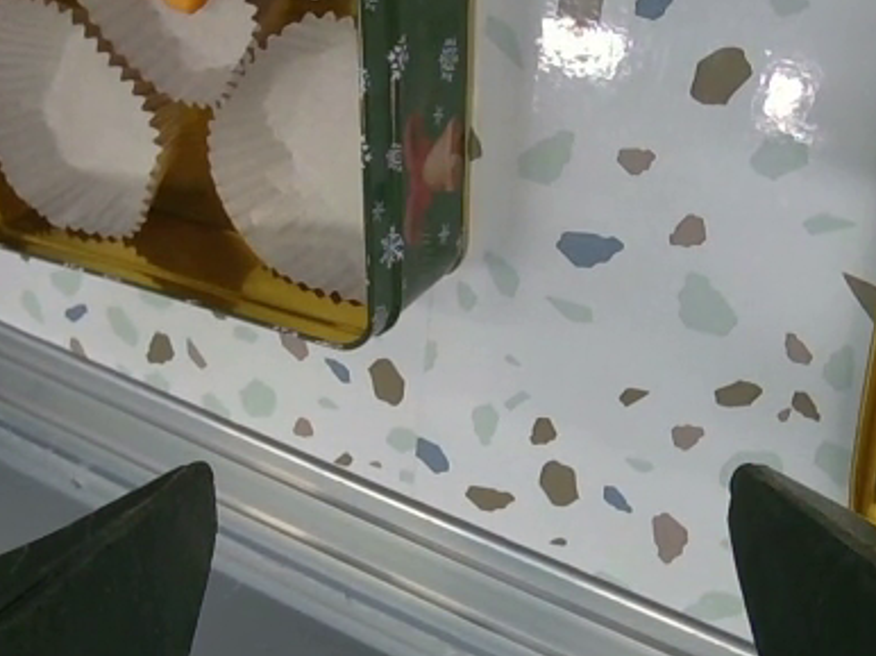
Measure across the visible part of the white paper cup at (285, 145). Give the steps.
Real span: about 7.3 cm
Endpoints: (281, 36), (290, 278)
Apparent span = sqrt((290 - 281)^2 + (278 - 36)^2) = 242 px
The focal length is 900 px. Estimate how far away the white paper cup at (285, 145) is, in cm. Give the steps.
Distance from the camera = focal length * real span / apparent span = 900 * 7.3 / 242 = 27.1 cm
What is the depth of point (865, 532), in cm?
10.9
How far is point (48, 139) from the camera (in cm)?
30.0
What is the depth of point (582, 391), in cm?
28.5
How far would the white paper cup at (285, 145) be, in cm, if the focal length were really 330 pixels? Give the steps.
Distance from the camera = focal length * real span / apparent span = 330 * 7.3 / 242 = 10.0 cm
